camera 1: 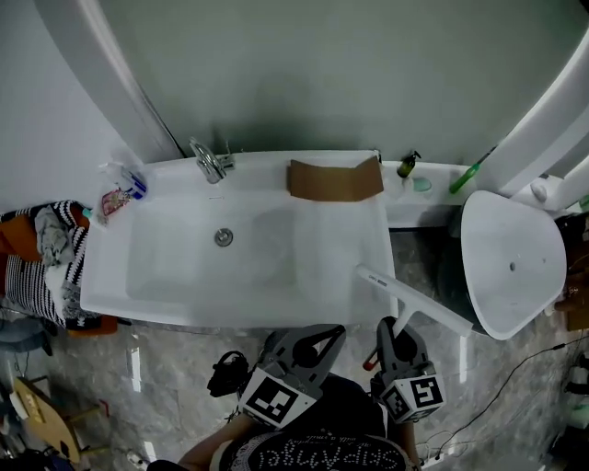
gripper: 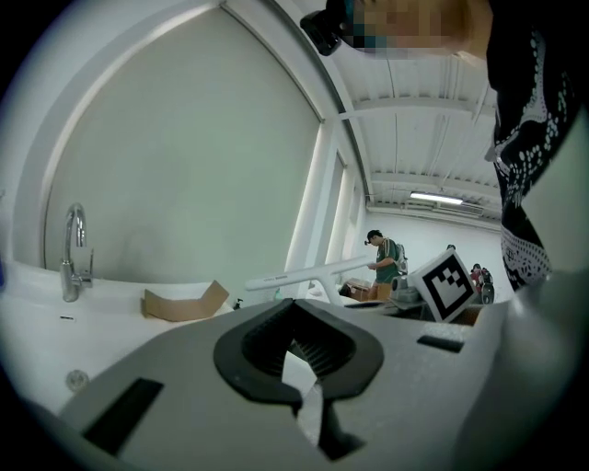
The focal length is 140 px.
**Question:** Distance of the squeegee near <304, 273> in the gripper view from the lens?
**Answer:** ~8.4 inches

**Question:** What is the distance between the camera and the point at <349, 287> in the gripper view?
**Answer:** ~96.7 inches

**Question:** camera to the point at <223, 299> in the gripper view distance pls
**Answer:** ~16.8 inches

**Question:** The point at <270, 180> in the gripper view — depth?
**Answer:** ~36.5 inches

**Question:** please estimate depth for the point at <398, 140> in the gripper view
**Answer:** ~56.4 inches

